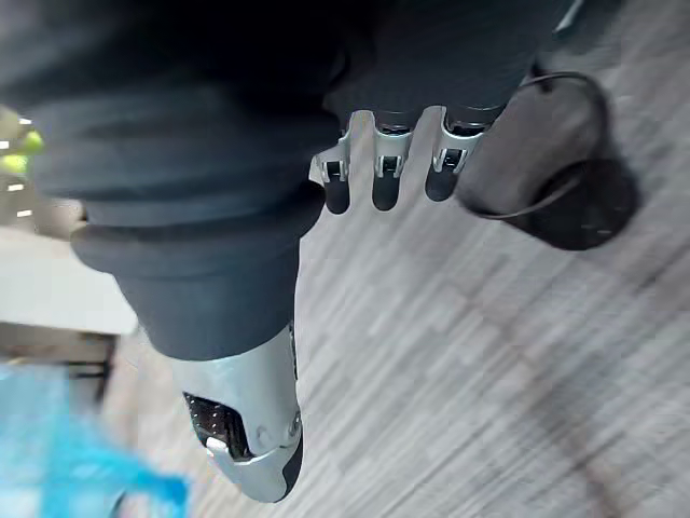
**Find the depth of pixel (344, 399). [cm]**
98 centimeters

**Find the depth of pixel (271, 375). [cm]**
7 centimeters

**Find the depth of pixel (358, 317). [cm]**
98 centimeters

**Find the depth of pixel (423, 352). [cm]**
80 centimeters

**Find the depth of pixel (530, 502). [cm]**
62 centimeters

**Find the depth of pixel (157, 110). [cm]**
4 centimeters

